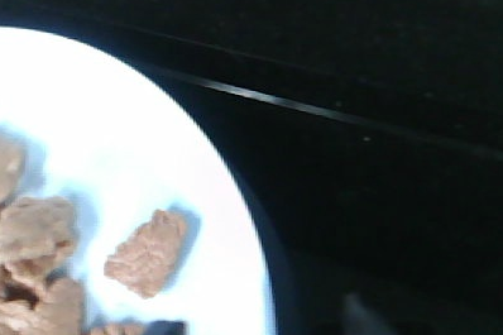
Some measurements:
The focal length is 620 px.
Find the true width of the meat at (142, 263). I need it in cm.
1.5 cm

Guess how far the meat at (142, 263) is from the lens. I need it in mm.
168 mm

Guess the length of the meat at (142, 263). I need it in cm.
2.3 cm

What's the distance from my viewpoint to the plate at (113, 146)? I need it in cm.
18.0 cm

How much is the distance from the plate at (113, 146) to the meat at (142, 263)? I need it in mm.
37 mm

